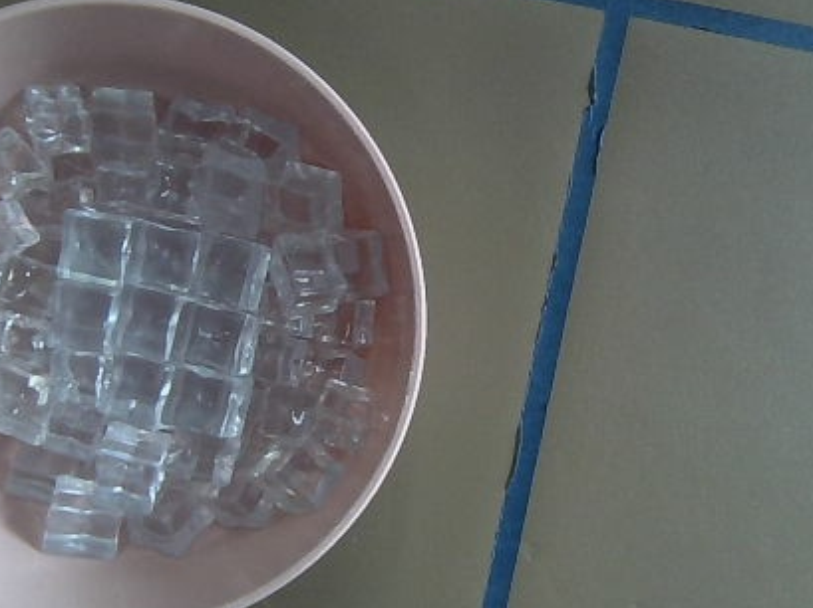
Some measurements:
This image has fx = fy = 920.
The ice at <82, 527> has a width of 2.6 centimetres.
